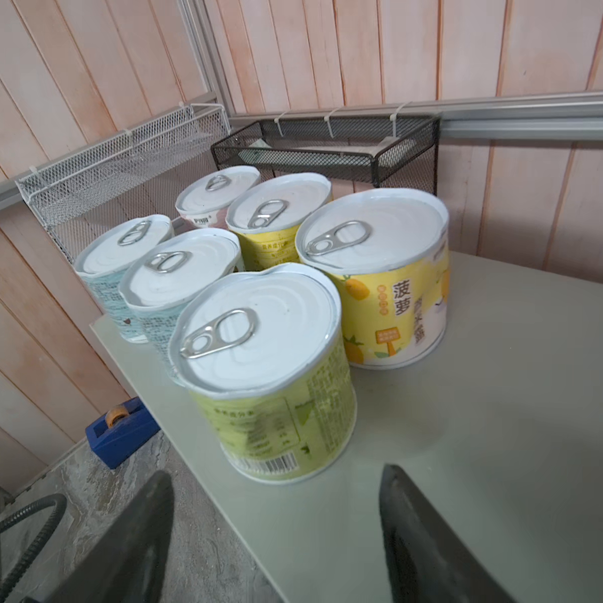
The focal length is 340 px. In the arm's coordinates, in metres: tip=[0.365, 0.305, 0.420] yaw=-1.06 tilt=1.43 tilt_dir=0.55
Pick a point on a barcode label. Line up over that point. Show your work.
Barcode label: at (278, 466)
Going straight down, the gripper lands at: (306, 566)
Offset right in the picture ≈ -0.007 m
Offset up in the picture ≈ 0.029 m
Picture right, in the arm's axes = (cos(yaw), sin(yaw)) = (cos(-1.06), sin(-1.06)) = (0.489, -0.872)
Picture up, in the arm's axes = (-sin(yaw), cos(yaw)) = (0.872, 0.489)
Move = offset right × picture right + offset up × picture up = -0.007 × (0.489, -0.872) + 0.029 × (0.872, 0.489) = (0.022, 0.020) m
Goal = tip + move = (0.365, 0.305) + (0.022, 0.020) = (0.387, 0.325) m
Length of the move = √(0.022² + 0.020²) = 0.030 m
Lined up already (within 0.02 m)? 0.030 ≥ 0.02, so no
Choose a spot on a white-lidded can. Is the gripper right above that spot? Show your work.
White-lidded can: at (258, 359)
Going straight down, the gripper lands at: (306, 566)
Offset right in the picture ≈ -0.002 m
Offset up in the picture ≈ 0.042 m
Picture right, in the arm's axes = (cos(yaw), sin(yaw)) = (cos(-1.06), sin(-1.06)) = (0.489, -0.872)
Picture up, in the arm's axes = (-sin(yaw), cos(yaw)) = (0.872, 0.489)
Move = offset right × picture right + offset up × picture up = -0.002 × (0.489, -0.872) + 0.042 × (0.872, 0.489) = (0.036, 0.022) m
Goal = tip + move = (0.365, 0.305) + (0.036, 0.022) = (0.401, 0.327) m
Length of the move = √(0.036² + 0.022²) = 0.042 m
Lined up (within 0.02 m)? 0.042 ≥ 0.02, so no
